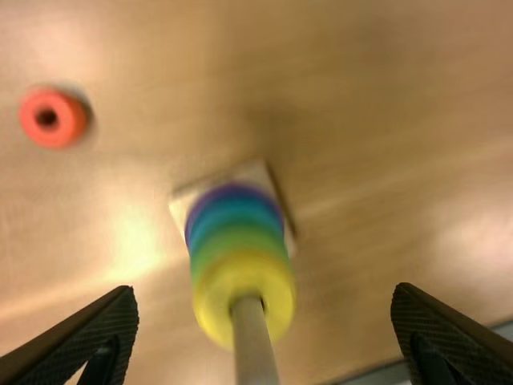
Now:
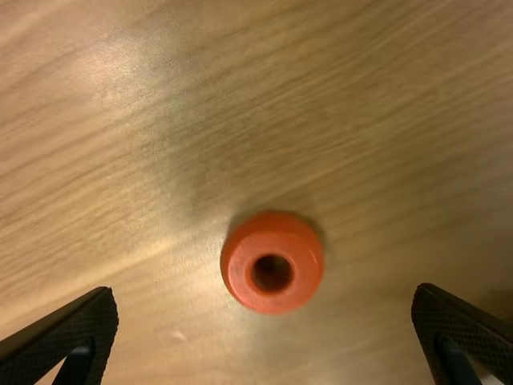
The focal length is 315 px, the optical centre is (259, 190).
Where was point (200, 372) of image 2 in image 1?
[9, 196]
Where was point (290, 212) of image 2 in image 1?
[74, 96]
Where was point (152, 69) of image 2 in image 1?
out of view
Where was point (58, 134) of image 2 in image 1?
out of view
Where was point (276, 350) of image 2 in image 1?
[61, 185]
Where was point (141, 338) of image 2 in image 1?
out of view
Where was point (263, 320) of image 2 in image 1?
[54, 163]
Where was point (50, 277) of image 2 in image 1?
out of view
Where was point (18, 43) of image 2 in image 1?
out of view
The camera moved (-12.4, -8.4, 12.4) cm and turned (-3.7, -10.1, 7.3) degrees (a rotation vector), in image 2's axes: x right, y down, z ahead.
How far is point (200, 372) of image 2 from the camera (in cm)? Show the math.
Same point in image 1: (9, 196)
Lens distortion: small
Without the rotation = (9, 196) rotated by (3.7, 10.1, -7.3) degrees = (91, 201)
Disparity in y = 201 − 372 = -171 px
Pixels from centre = 201 − 190 = 11 px
Depth = (focal length × move down − pixels from centre × move ahead) / disparity = (315 × (-8.4) − 11 × 12.4) / (-171) = (-2646 − 136.4) / (-171) = -2782.4 / (-171) = 16.3 cm
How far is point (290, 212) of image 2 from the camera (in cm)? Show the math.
Same point in image 1: (74, 96)
Lens distortion: small
Without the rotation = (74, 96) rotated by (3.7, 10.1, -7.3) degrees = (129, 102)
Disparity in x = 129 − 290 = -161 px
Pixels from centre = 129 − 259 = -130 px
Depth = (focal length × move right − pixels from centre × move ahead) / disparity = (315 × (-12.4) − (-130) × 12.4) / (-161) = (-3906 − (-1612)) / (-161) = -2294 / (-161) = 14.2 cm
